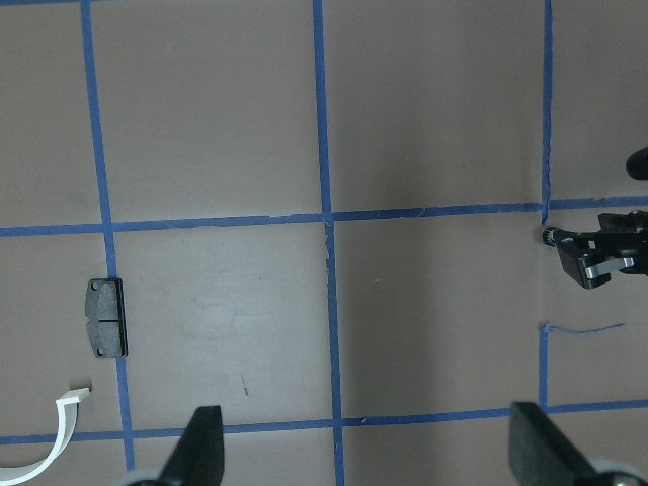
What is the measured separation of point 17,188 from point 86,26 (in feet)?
0.597

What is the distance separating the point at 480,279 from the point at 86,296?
1.427 ft

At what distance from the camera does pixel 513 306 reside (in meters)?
0.546

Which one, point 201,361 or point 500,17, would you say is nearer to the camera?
point 500,17

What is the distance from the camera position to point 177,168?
499 millimetres

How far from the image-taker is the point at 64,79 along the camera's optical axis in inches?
18.78

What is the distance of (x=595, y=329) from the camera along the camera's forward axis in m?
0.557

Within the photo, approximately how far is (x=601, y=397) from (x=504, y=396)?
0.391 feet

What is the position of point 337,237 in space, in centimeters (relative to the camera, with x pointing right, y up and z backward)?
(0.6, 0.7, -51.5)

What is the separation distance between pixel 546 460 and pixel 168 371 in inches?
19.21

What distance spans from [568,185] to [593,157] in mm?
40

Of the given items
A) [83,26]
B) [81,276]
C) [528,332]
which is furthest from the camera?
[528,332]

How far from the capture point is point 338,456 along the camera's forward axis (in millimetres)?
561

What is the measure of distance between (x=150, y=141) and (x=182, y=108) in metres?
0.048

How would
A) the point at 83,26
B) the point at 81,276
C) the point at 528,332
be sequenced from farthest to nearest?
1. the point at 528,332
2. the point at 81,276
3. the point at 83,26

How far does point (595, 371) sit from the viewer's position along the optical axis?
22.14 inches

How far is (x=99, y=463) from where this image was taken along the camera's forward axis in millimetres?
555

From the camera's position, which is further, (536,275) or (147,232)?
(536,275)

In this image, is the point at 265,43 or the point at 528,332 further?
the point at 528,332

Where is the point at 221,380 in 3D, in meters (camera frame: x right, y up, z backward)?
(-0.126, -0.154, -0.538)

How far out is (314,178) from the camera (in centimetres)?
50.6

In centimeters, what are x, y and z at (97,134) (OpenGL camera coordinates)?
(-24.3, 11.4, -48.9)

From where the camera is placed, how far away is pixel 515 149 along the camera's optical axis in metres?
0.510
